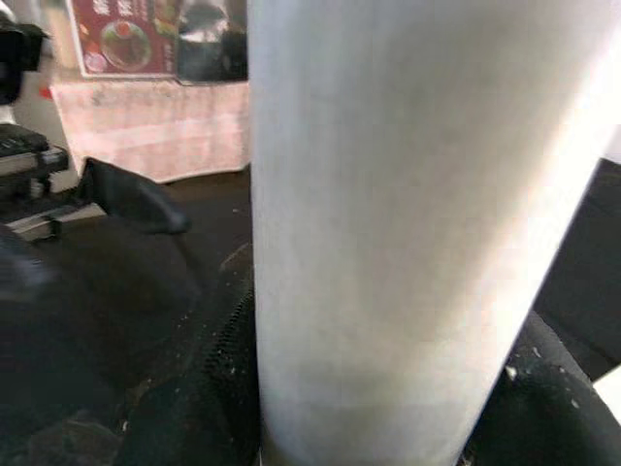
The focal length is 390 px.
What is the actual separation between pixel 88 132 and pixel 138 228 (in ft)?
1.845

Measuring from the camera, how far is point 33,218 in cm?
19.8

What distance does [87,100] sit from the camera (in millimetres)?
638

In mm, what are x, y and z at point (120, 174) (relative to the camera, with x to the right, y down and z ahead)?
(-98, -29, 201)

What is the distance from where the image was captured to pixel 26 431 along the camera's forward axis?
0.205m

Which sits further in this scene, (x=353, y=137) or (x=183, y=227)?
(x=183, y=227)

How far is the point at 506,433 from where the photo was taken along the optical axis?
2.39 inches

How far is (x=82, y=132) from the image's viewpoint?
0.656 metres

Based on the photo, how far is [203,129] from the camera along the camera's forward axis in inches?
30.11

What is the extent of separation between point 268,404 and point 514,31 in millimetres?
58

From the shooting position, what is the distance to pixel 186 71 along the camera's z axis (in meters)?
0.696

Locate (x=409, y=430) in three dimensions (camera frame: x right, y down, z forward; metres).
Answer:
(0.014, 0.028, 0.055)

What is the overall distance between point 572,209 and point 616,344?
0.336 m

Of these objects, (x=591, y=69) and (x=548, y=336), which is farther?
(x=548, y=336)

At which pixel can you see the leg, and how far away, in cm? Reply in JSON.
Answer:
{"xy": [387, 222], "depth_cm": 4.7}

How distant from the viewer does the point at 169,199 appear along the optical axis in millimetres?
200

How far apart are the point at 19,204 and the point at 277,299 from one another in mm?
199

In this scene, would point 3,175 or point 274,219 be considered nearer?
point 274,219
